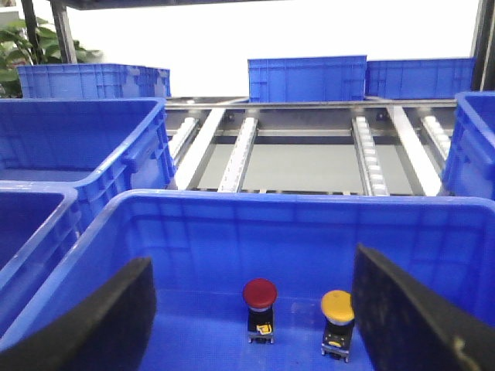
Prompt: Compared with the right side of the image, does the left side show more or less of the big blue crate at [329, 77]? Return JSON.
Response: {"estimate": "less"}

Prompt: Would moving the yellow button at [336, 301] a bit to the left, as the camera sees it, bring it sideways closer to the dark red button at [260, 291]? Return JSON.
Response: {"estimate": "yes"}

